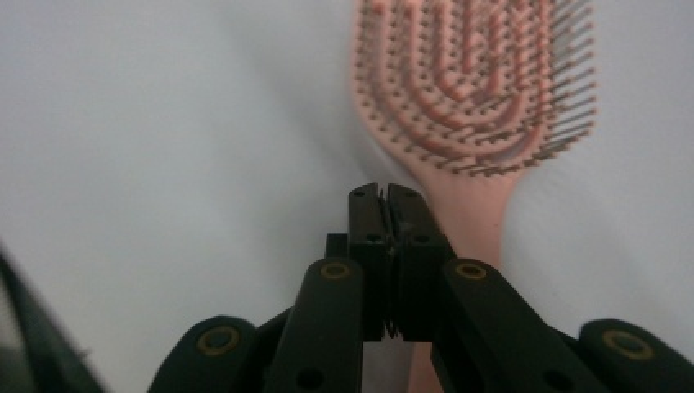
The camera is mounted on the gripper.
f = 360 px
Camera-to-point at (575,284) range?
[1] 7.5 cm
[2] 12.8 cm
[3] 36.9 cm
[4] 21.7 cm
[2]
Camera-to-brush handle @ (478,221) range?
[1] 3.1 cm
[2] 9.1 cm
[3] 5.3 cm
[2]
Camera-to-point at (527,105) range?
[1] 24.0 cm
[2] 11.9 cm
[2]
Camera-to-point at (346,354) range?
[1] 3.0 cm
[2] 4.8 cm
[3] 1.9 cm
[4] 1.2 cm
[2]
Camera-to-point at (486,120) range?
[1] 3.3 cm
[2] 6.1 cm
[3] 11.6 cm
[3]
Camera-to-point at (135,117) range?
[1] 2.5 cm
[2] 11.6 cm
[3] 5.4 cm
[4] 1.2 cm
[2]
Determine the distance from the point at (388,367) to the brush handle @ (478,221).
[1] 10.7 cm
[2] 5.0 cm
[2]
the depth at the point at (328,202)?
[1] 5.8 cm
[2] 12.1 cm
[2]
